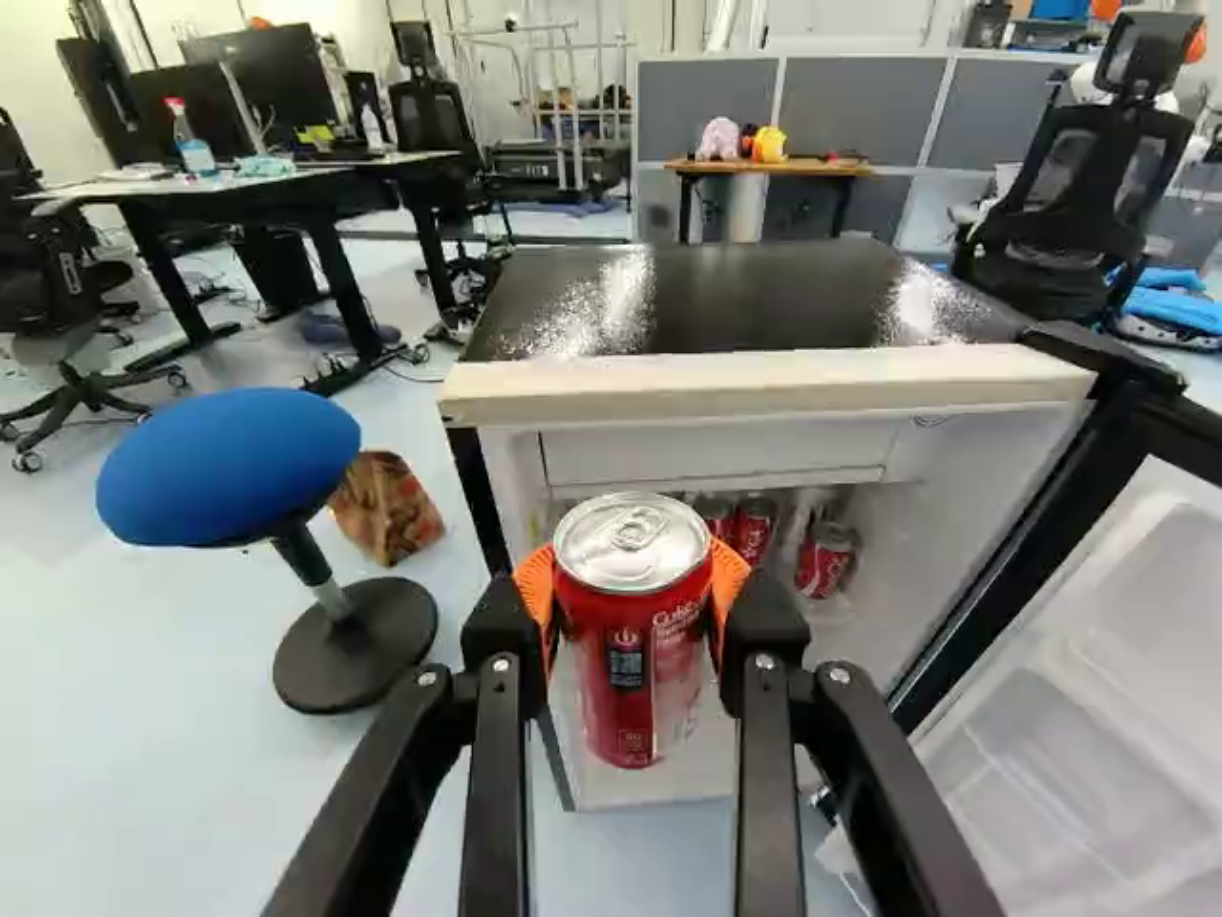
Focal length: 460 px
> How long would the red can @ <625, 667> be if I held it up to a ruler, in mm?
115 millimetres
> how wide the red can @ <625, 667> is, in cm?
4.7 centimetres
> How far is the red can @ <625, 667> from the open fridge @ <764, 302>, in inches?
13.5 inches
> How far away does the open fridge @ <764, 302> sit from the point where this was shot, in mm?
398 millimetres
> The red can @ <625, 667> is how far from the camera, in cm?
16.3 centimetres
